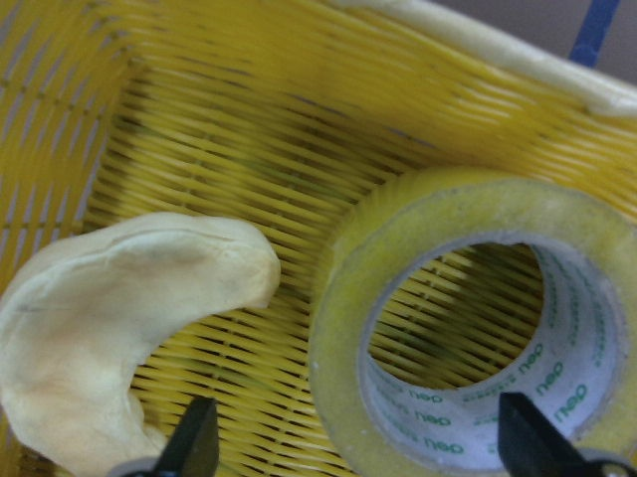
<question>I want to know how far the point at 345,109 is from the camera. In centimetres, please. Answer in a sentence.</question>
<answer>The camera is separated from the point at 345,109 by 17.0 cm.</answer>
<question>Measure how far the point at 197,230 and the point at 58,192 are from each other. In centimetres, please. Answer in a sentence.</question>
<answer>The point at 197,230 and the point at 58,192 are 6.2 cm apart.</answer>
<question>What is the distance between the camera and the point at 162,330, in centimetres? Answer in a sentence.</question>
<answer>The point at 162,330 appears at a camera distance of 15.8 cm.</answer>
